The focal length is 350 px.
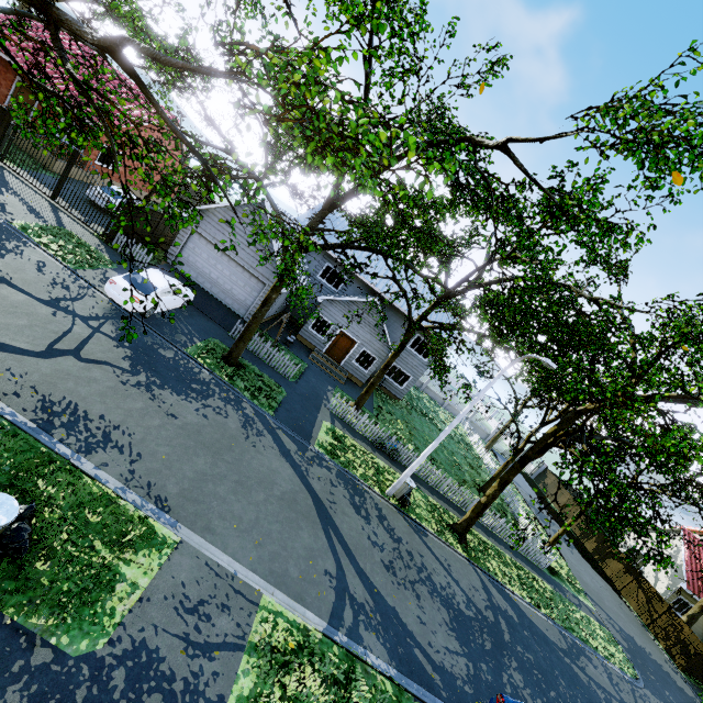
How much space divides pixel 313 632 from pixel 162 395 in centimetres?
810

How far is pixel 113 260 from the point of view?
55.7 feet

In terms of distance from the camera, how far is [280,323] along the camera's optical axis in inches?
1028

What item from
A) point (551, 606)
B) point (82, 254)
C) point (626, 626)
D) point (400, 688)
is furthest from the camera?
point (626, 626)

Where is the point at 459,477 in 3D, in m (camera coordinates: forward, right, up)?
(23.98, 7.38, -8.58)

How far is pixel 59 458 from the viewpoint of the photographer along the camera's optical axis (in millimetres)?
7727

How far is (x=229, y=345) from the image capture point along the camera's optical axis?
1764 centimetres

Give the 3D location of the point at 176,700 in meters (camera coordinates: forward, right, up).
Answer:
(5.67, -2.83, -5.63)

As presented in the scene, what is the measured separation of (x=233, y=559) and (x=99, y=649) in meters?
3.15

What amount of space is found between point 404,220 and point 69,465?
11523 mm

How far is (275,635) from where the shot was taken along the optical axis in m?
7.57

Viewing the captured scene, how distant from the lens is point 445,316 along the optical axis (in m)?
29.5

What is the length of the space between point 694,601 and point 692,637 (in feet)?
23.6

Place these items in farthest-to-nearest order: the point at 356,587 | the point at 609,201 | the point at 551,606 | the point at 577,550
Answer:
1. the point at 577,550
2. the point at 551,606
3. the point at 609,201
4. the point at 356,587

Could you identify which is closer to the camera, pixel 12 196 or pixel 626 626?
pixel 12 196

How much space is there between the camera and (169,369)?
1301cm

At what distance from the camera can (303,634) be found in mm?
8086

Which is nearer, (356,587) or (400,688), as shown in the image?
(400,688)

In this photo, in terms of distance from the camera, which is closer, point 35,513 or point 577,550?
point 35,513

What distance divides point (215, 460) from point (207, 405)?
2.61 meters

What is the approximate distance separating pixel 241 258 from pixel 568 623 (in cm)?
2510

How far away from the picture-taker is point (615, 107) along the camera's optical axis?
7.30 m

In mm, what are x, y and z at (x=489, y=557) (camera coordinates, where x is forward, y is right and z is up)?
(17266, 6771, -10117)
